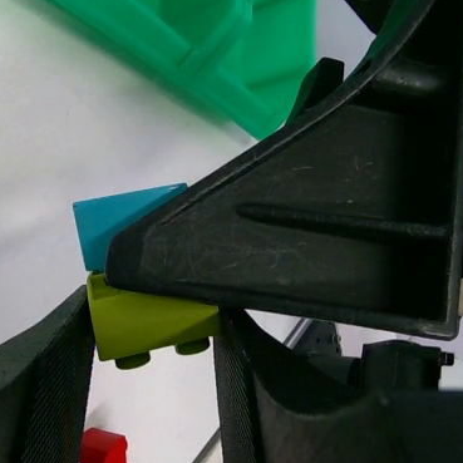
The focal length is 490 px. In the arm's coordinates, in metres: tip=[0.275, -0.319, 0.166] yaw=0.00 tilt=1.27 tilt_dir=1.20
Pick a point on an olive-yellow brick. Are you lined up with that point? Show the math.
Olive-yellow brick: pixel (144, 324)
Spot straight below the gripper: (154, 297)
Gap right in the picture ~ -0.021 m
Gap up in the picture ~ -0.009 m
Picture right, in the arm's axes = (cos(yaw), sin(yaw)) = (cos(0.00), sin(0.00)) = (1.000, 0.000)
Picture up, in the arm's axes = (-sin(yaw), cos(yaw)) = (0.000, 1.000)
Move = gap right * picture right + gap up * picture up = -0.021 * (1.000, 0.000) + (-0.009) * (0.000, 1.000) = (-0.021, -0.009) m
New position = tip + move = (0.275, -0.319) + (-0.021, -0.009) = (0.254, -0.328) m
Length of the move = sqrt((-0.021)**2 + (-0.009)**2) = 0.023 m
Lined up (within 0.02 m)? 0.023 >= 0.02, so no
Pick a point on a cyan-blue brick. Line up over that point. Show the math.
Cyan-blue brick: pixel (116, 227)
Spot straight below the gripper: (154, 297)
Gap right in the picture ~ -0.027 m
Gap up in the picture ~ 0.015 m
Picture right, in the arm's axes = (cos(yaw), sin(yaw)) = (cos(0.00), sin(0.00)) = (1.000, 0.000)
Picture up, in the arm's axes = (-sin(yaw), cos(yaw)) = (0.000, 1.000)
Move = gap right * picture right + gap up * picture up = -0.027 * (1.000, 0.000) + 0.015 * (0.000, 1.000) = (-0.027, 0.015) m
New position = tip + move = (0.275, -0.319) + (-0.027, 0.015) = (0.248, -0.304) m
Length of the move = sqrt((-0.027)**2 + 0.015**2) = 0.031 m
Lined up before the move (within 0.02 m)? 0.031 >= 0.02, so no
